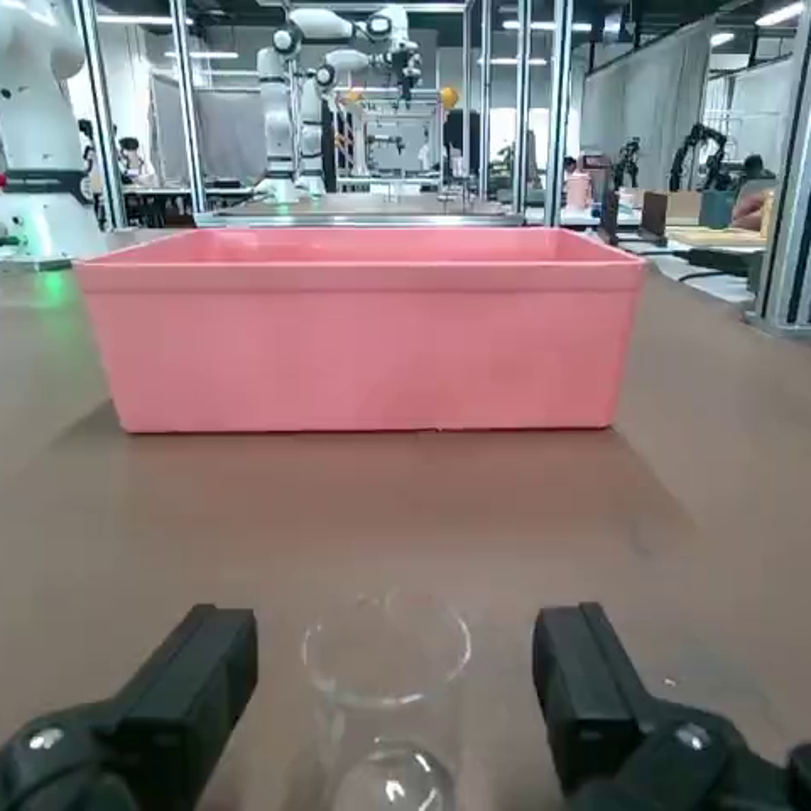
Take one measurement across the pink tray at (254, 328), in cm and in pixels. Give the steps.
Real span ≈ 30.1 cm
Edges: (95, 331), (631, 326)
Span in the image = √((631 − 95)² + (331 − 326)²) = 536 px
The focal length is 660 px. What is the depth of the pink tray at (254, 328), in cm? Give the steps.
Depth = focal length × real span / span in the image = 660 × 30.1 / 536 = 37.1 cm
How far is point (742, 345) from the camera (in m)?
0.608
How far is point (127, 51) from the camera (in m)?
5.224
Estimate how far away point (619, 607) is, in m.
0.238
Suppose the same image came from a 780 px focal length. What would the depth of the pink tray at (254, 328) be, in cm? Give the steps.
Depth = focal length × real span / span in the image = 780 × 30.1 / 536 = 43.8 cm
